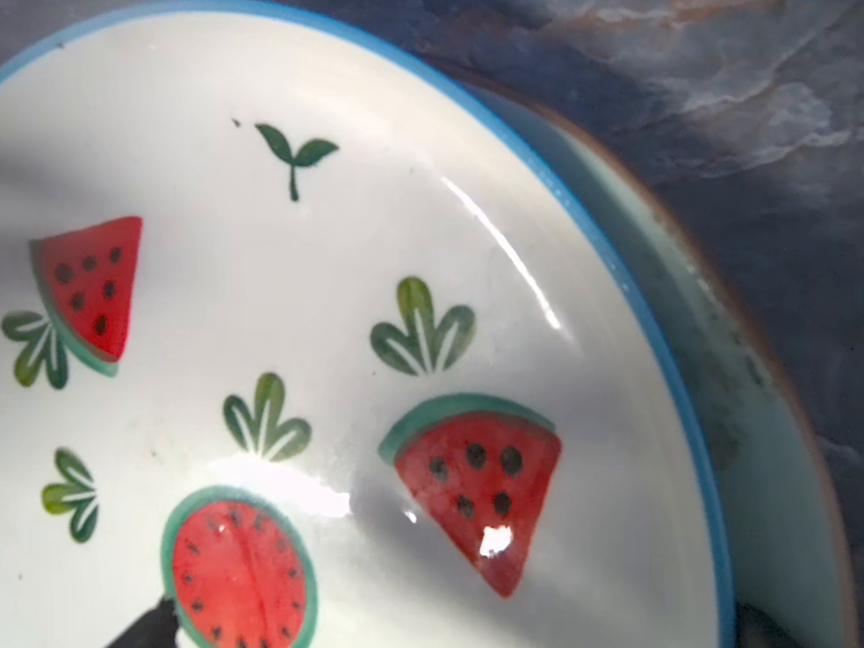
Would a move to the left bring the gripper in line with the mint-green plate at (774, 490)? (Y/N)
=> N
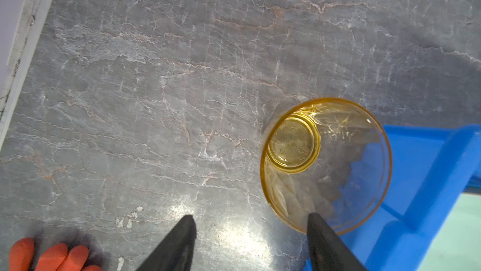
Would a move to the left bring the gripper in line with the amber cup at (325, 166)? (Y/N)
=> N
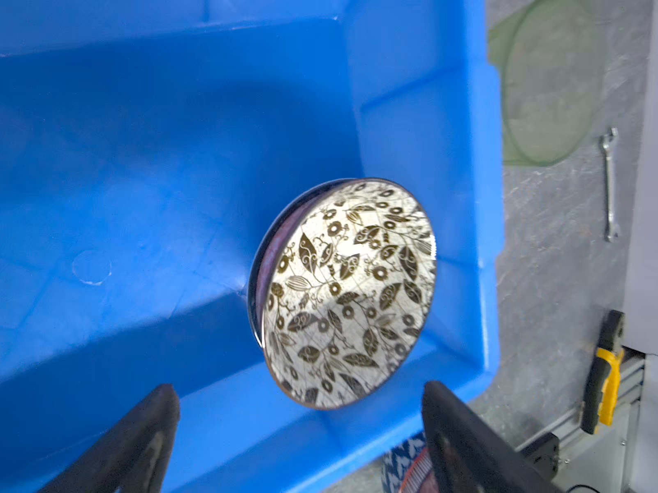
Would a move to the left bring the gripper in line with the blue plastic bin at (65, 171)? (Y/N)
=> Y
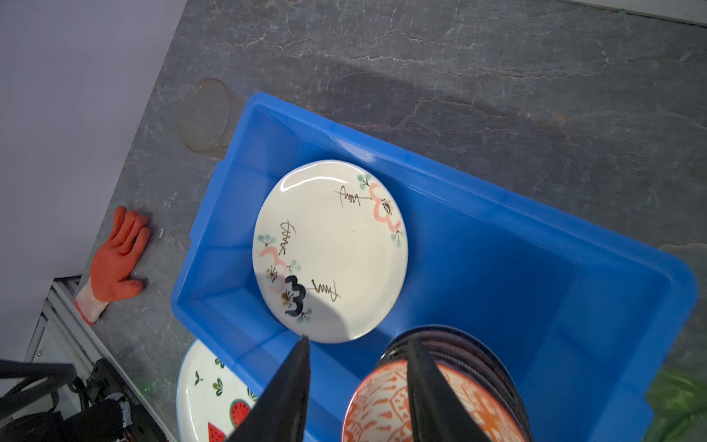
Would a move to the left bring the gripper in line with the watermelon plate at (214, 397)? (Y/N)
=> Y
